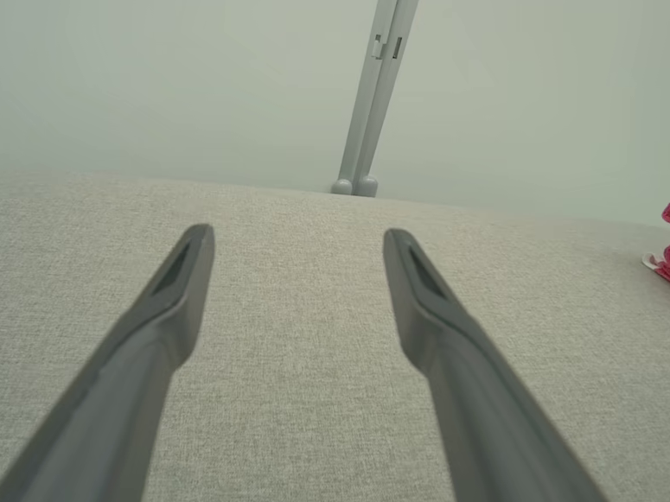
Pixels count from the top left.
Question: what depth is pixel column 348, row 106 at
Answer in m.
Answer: 0.71 m

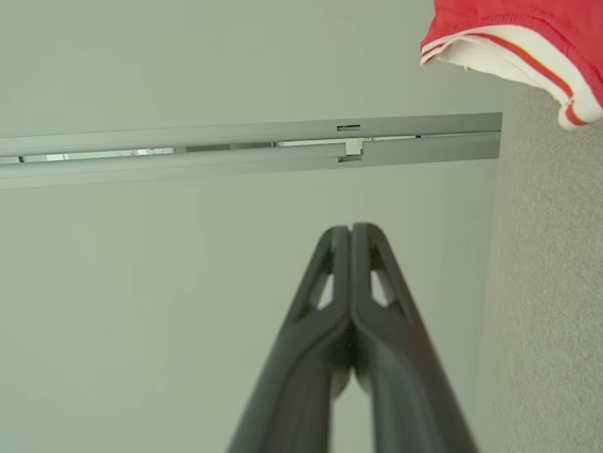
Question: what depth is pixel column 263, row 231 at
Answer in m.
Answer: 0.62 m

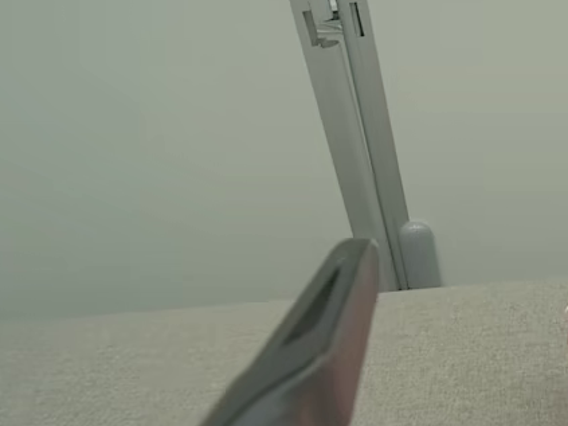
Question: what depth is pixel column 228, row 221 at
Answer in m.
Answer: 0.79 m

